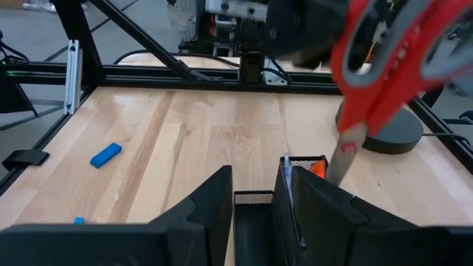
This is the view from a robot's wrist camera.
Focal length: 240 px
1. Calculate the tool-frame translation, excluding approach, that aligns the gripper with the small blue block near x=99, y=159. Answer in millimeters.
Left: 231 mm; down: 116 mm.
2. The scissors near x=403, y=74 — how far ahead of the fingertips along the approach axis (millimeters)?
23 mm.
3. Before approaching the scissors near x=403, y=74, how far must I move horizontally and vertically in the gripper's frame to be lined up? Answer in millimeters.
Right: 70 mm; up: 42 mm.
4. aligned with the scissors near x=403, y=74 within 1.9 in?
No.
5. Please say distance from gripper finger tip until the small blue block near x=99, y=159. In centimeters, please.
35.5 cm.
